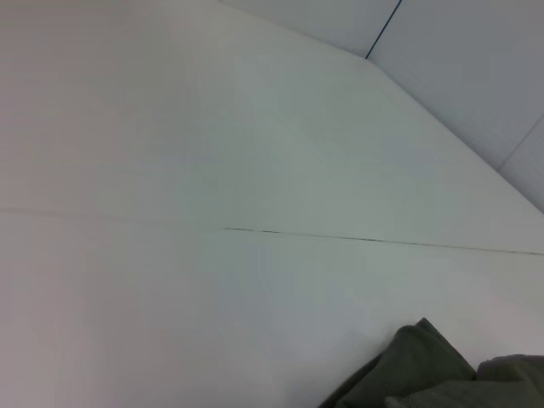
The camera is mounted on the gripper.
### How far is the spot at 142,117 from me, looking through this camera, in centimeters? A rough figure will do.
about 44 centimeters

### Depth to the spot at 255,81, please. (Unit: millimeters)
about 648 millimeters

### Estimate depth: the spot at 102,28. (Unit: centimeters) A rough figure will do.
about 55 centimeters

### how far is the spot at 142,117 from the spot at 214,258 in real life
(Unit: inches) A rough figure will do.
about 7 inches

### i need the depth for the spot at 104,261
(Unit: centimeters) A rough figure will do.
about 29 centimeters

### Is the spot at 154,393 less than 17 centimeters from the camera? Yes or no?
no

